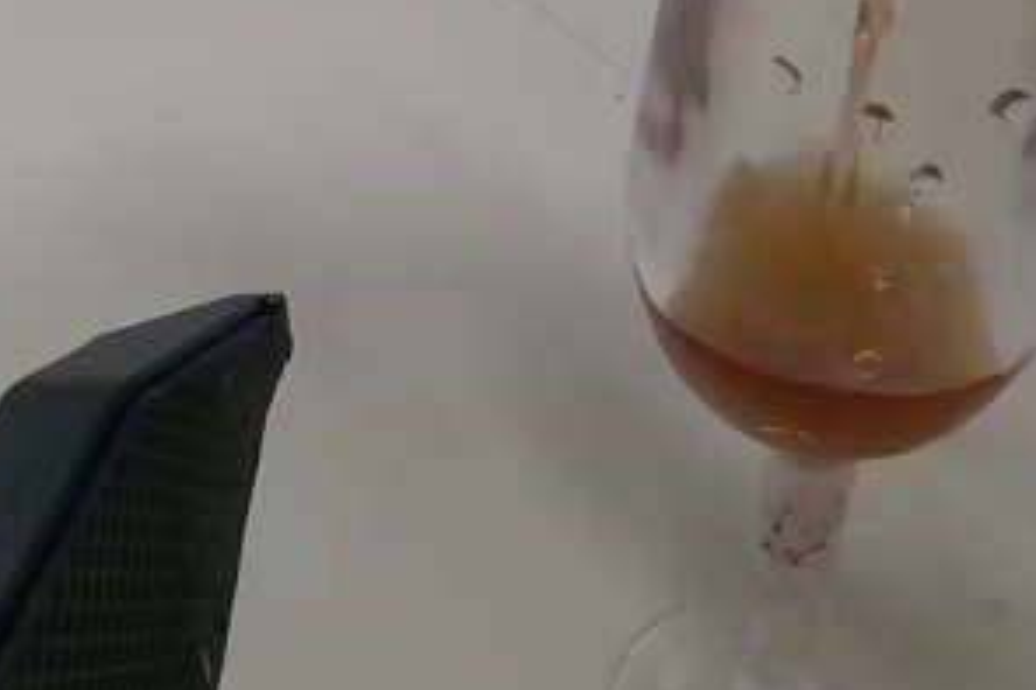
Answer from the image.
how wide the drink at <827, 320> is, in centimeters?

5 centimeters

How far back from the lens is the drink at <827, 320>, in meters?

0.19 meters

